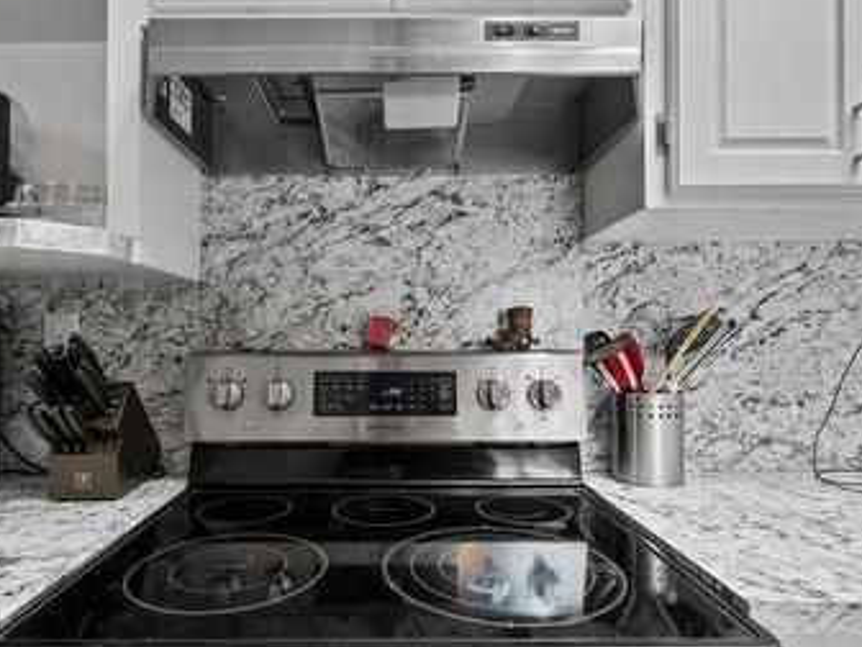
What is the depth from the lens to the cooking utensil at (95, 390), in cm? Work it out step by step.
Opposite edges: (82, 360), (108, 412)
True size across the line of sight ≈ 10.0 cm
Size in pixels = √((108 − 82)² + (412 − 360)²) = 58 px
Focal length ≈ 660 px
Distance = focal length × true size ÷ size in pixels = 660 × 10.0 ÷ 58 = 113.8 cm
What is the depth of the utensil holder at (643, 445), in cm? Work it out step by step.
Opposite edges: (648, 391), (648, 487)
True size across the line of sight ≈ 18.4 cm
Size in pixels = 487 − 391 = 96 px
Distance = focal length × true size ÷ size in pixels = 660 × 18.4 ÷ 96 = 126.5 cm
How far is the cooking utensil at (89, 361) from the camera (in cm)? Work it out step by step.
Opposite edges: (68, 336), (109, 380)
True size across the line of sight ≈ 10.1 cm
Size in pixels = √((109 − 68)² + (380 − 336)²) = 60 px
Distance = focal length × true size ÷ size in pixels = 660 × 10.1 ÷ 60 = 111.1 cm
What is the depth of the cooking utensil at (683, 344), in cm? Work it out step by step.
Opposite edges: (718, 300), (651, 392)
True size across the line of sight ≈ 22.3 cm
Size in pixels = √((718 − 651)² + (392 − 300)²) = 114 px
Distance = focal length × true size ÷ size in pixels = 660 × 22.3 ÷ 114 = 129.1 cm
